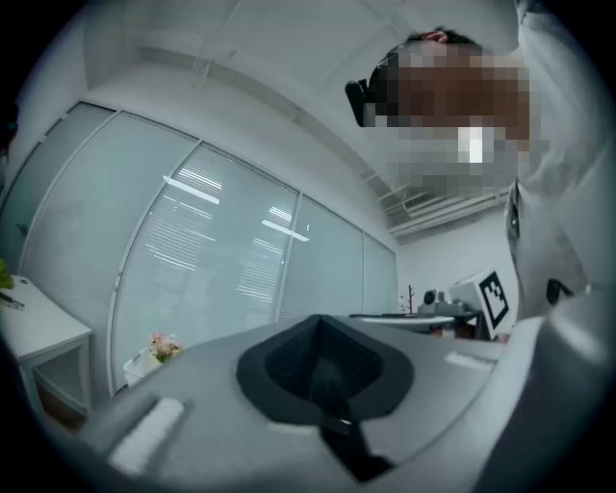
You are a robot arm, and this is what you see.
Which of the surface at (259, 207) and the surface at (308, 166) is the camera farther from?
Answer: the surface at (308, 166)
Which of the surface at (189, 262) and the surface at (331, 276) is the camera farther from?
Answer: the surface at (331, 276)
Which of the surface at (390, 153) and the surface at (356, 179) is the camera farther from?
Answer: the surface at (356, 179)
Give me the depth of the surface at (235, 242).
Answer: 1.0 m
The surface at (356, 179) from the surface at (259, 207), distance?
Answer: 1.8 m
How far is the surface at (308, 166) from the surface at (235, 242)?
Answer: 1.3 m
